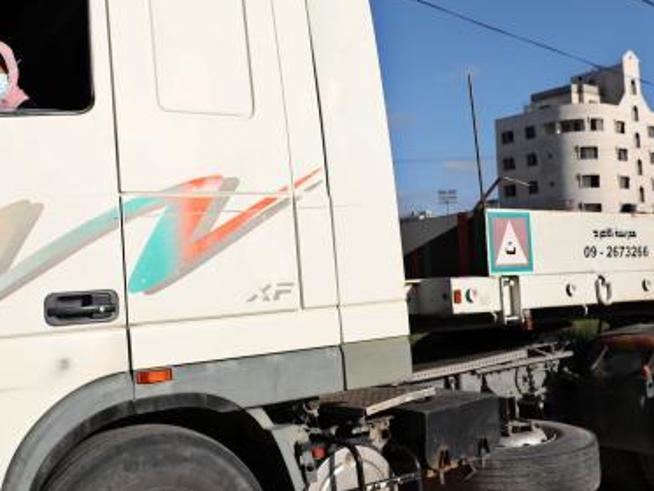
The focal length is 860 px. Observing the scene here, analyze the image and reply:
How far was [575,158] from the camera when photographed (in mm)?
75707

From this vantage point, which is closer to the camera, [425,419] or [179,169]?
[179,169]

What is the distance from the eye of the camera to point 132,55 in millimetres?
3495

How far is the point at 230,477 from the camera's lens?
138 inches

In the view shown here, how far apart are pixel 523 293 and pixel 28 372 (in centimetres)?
277

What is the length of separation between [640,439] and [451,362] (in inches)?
57.2

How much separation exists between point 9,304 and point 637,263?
4013 millimetres

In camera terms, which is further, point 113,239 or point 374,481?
point 374,481

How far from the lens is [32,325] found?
3.15 meters

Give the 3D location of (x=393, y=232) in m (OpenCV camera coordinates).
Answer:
(0.32, -0.06, 4.08)

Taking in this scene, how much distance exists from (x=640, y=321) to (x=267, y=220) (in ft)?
12.4

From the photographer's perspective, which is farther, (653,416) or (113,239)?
(653,416)

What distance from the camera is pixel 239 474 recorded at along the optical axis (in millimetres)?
3552

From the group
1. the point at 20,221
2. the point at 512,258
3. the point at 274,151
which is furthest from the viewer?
the point at 512,258

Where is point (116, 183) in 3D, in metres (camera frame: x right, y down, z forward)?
(-0.81, -0.24, 3.36)

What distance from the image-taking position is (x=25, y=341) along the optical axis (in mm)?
3135

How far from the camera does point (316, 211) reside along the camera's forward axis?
385 centimetres

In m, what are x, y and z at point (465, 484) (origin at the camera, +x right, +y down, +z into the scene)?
(0.76, 1.31, 4.69)

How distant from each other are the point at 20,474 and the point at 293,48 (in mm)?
2113

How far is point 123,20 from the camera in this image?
3501 mm

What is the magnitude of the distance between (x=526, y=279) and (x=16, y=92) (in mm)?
2868

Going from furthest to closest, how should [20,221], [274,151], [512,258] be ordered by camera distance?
[512,258] > [274,151] > [20,221]

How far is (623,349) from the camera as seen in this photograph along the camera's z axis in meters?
5.65
